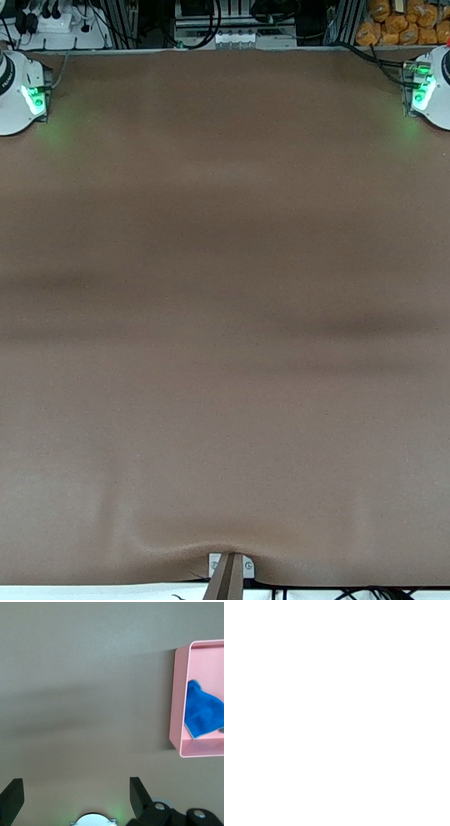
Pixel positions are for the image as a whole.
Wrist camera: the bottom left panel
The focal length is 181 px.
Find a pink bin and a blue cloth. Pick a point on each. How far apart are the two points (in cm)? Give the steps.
Pink bin: pixel (178, 695), depth ≈ 52.6 cm
Blue cloth: pixel (205, 711), depth ≈ 56.5 cm
Difference across the image ≈ 11.4 cm
Depth difference = 56.5 - 52.6 = 3.9 cm
Total distance = √(difference across the image² + depth difference²) = √(11.4² + 3.9²) = 12.0 cm
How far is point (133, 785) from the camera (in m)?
0.134
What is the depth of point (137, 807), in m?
0.125
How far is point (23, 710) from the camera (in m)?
0.600
